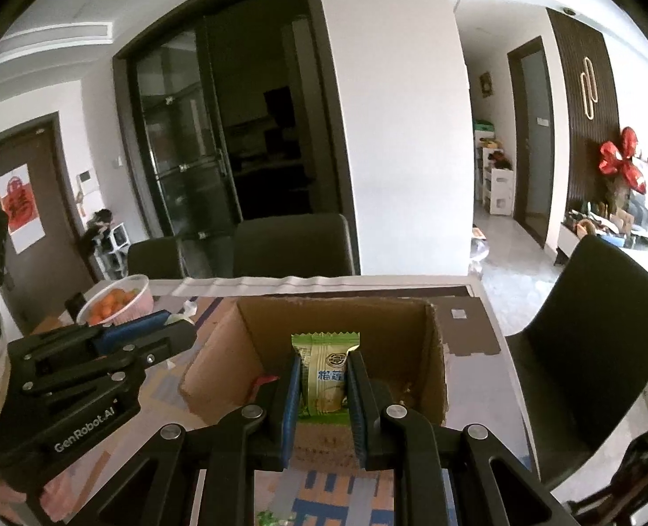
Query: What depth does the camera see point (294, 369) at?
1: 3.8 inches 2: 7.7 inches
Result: 1
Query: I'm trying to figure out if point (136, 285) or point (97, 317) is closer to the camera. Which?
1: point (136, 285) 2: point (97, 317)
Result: 2
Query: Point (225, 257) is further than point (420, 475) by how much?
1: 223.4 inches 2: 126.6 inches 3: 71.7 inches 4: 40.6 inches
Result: 3
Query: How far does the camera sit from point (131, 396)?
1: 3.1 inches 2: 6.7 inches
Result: 1
